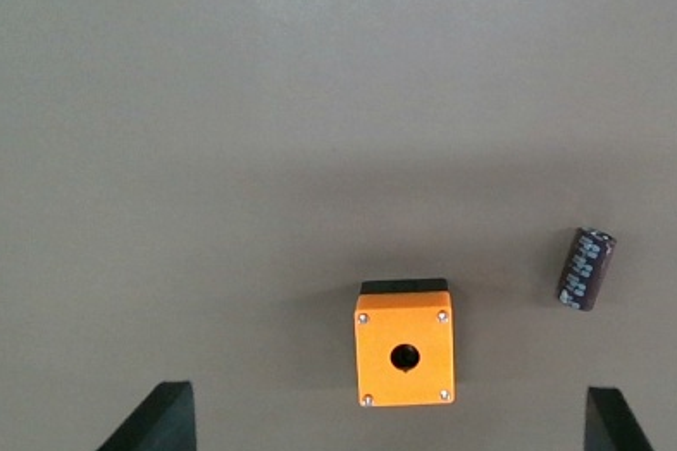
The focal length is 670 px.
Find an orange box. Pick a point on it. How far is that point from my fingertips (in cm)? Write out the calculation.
Where the fingertips would meet: at (396, 403), depth: about 16.4 cm
Orange box: at (403, 317), depth: about 48.9 cm
Forward = object depth - fingertip depth = 48.9 - 16.4 = 32.5 cm
Right of the fingertips: about -1.6 cm
Down from the fingertips: about 5.5 cm
Total distance = sqrt(forward^2 + right^2 + down^2) = sqrt(32.5^2 + (-1.6)^2 + 5.5^2) = 33.0 cm
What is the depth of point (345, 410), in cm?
56.5
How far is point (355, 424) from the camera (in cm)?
56.7
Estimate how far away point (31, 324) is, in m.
0.54
